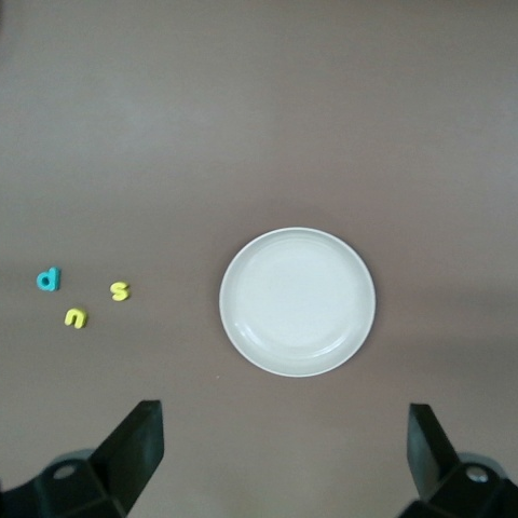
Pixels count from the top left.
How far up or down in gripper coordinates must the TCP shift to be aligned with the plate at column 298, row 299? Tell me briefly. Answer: Go 1.4 in down.
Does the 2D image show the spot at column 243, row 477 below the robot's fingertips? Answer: Yes.
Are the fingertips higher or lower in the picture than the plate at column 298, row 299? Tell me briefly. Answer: In the picture, the fingertips appear lower than the plate at column 298, row 299.
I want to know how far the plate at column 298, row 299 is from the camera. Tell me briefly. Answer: The plate at column 298, row 299 sits about 21.7 in away.
